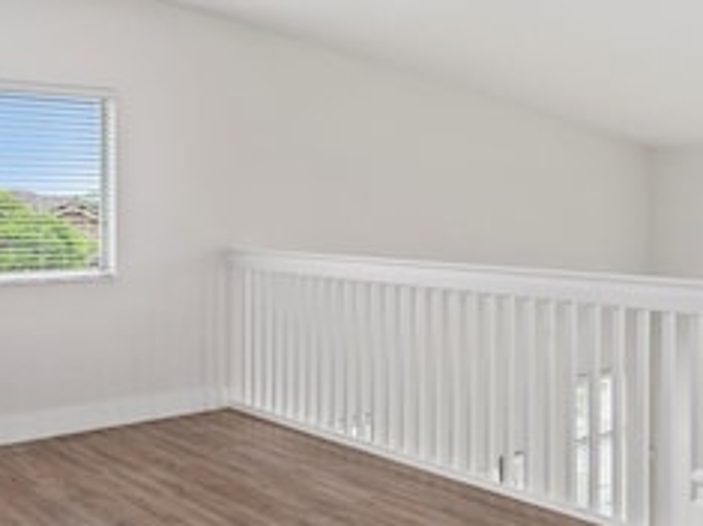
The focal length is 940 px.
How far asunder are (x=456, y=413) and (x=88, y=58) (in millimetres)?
2983

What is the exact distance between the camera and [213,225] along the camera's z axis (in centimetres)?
603

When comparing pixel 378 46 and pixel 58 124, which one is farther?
pixel 378 46

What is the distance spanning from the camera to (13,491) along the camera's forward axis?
4.37 m

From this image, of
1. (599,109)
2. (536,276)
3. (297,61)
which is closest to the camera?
(536,276)

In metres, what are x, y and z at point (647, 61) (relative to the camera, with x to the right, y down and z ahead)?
(1.95, -1.33, 6.12)

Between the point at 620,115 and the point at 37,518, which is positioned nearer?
the point at 37,518

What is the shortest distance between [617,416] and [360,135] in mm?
3588

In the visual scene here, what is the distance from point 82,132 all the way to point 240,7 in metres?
1.24

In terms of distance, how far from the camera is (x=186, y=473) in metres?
4.60

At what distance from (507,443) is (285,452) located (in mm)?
1280

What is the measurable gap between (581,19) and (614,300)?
8.10ft

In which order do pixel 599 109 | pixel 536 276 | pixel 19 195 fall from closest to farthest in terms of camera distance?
pixel 536 276 → pixel 19 195 → pixel 599 109

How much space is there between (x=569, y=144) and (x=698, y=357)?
5.05 m

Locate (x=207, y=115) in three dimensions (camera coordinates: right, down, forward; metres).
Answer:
(-0.91, -0.94, 5.98)

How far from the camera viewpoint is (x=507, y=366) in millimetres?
4178

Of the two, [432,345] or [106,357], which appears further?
[106,357]

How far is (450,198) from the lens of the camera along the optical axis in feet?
24.0

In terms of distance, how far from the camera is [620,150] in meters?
8.53

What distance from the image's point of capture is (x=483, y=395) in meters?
4.39

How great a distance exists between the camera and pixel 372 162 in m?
6.83

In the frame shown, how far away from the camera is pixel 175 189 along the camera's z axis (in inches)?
230

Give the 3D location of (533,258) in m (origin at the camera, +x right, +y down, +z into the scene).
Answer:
(1.55, -0.04, 7.92)
